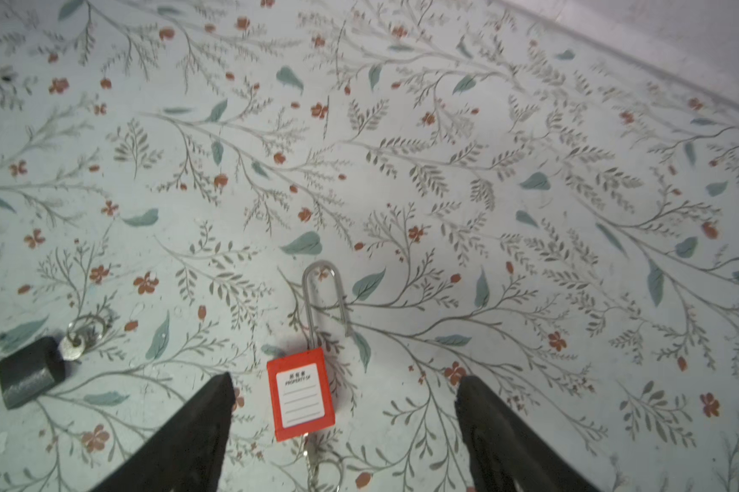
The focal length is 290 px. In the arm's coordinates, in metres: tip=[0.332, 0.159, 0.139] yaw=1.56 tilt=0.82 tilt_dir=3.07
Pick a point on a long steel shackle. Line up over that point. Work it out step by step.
Long steel shackle: pixel (310, 308)
Going straight down, the gripper lands at: (332, 362)
Error right in the picture ≈ -0.017 m
Error up in the picture ≈ 0.036 m
Picture right, in the arm's axes = (cos(yaw), sin(yaw)) = (cos(1.56), sin(1.56)) = (0.011, 1.000)
Picture up, in the arm's axes = (-sin(yaw), cos(yaw)) = (-1.000, 0.011)
Move = error right × picture right + error up × picture up = -0.017 × (0.011, 1.000) + 0.036 × (-1.000, 0.011) = (-0.036, -0.017) m
New position = tip + move = (0.332, 0.159) + (-0.036, -0.017) = (0.296, 0.142) m
Length of the move = √((-0.036)² + (-0.017)²) = 0.040 m
Lined up before the move (within 0.02 m)? 0.040 ≥ 0.02, so no
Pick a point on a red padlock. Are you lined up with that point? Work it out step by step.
Red padlock: pixel (301, 394)
Going straight down, the gripper lands at: (332, 362)
Error right in the picture ≈ -0.021 m
Error up in the picture ≈ -0.017 m
Picture right, in the arm's axes = (cos(yaw), sin(yaw)) = (cos(1.56), sin(1.56)) = (0.011, 1.000)
Picture up, in the arm's axes = (-sin(yaw), cos(yaw)) = (-1.000, 0.011)
Move = error right × picture right + error up × picture up = -0.021 × (0.011, 1.000) + (-0.017) × (-1.000, 0.011) = (0.017, -0.021) m
New position = tip + move = (0.332, 0.159) + (0.017, -0.021) = (0.349, 0.138) m
Length of the move = √(0.017² + (-0.021)²) = 0.027 m
Lined up (within 0.02 m)? 0.027 ≥ 0.02, so no
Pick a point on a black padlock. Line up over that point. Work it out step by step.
Black padlock: pixel (31, 373)
Going straight down, the gripper lands at: (332, 362)
Error right in the picture ≈ -0.195 m
Error up in the picture ≈ -0.003 m
Picture right, in the arm's axes = (cos(yaw), sin(yaw)) = (cos(1.56), sin(1.56)) = (0.011, 1.000)
Picture up, in the arm's axes = (-sin(yaw), cos(yaw)) = (-1.000, 0.011)
Move = error right × picture right + error up × picture up = -0.195 × (0.011, 1.000) + (-0.003) × (-1.000, 0.011) = (0.001, -0.195) m
New position = tip + move = (0.332, 0.159) + (0.001, -0.195) = (0.333, -0.036) m
Length of the move = √(0.001² + (-0.195)²) = 0.195 m
Lined up before the move (within 0.02 m)? 0.195 ≥ 0.02, so no
